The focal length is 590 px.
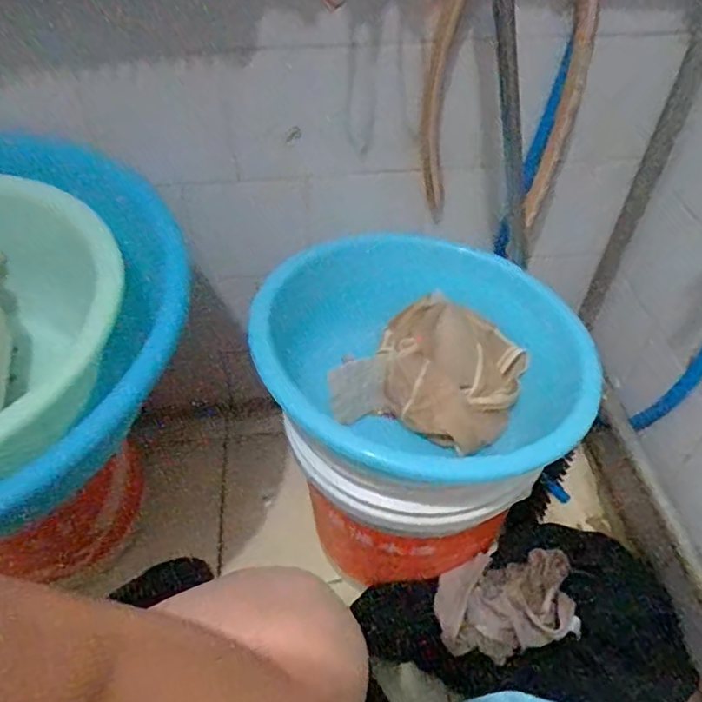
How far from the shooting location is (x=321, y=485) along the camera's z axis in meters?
0.600

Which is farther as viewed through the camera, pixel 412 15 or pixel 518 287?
pixel 518 287

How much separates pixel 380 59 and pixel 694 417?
542 mm

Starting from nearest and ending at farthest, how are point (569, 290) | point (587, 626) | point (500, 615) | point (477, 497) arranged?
point (477, 497) < point (500, 615) < point (587, 626) < point (569, 290)

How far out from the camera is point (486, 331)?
2.285ft

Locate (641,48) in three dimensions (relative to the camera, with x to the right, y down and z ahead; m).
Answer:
(0.323, -0.336, 0.659)

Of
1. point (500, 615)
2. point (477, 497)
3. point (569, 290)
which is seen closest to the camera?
point (477, 497)

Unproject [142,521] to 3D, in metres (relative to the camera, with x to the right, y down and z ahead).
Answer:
(-0.309, 0.254, 0.881)

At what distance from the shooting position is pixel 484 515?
59.4cm

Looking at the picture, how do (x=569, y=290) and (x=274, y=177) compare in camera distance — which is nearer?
(x=274, y=177)

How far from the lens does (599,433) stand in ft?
3.010

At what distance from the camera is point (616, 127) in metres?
0.733

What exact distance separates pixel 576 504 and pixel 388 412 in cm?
47.1

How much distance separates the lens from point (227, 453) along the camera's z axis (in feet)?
2.918

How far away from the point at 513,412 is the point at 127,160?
50.4cm

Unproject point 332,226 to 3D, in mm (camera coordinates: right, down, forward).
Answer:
(-26, -172, 821)

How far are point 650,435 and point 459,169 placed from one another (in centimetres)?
42.6

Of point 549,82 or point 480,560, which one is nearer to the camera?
point 549,82

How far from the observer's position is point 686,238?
0.680m

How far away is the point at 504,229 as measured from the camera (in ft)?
2.385

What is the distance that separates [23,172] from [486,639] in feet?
2.376

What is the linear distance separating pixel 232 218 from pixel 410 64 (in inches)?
11.73

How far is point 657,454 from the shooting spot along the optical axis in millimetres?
752
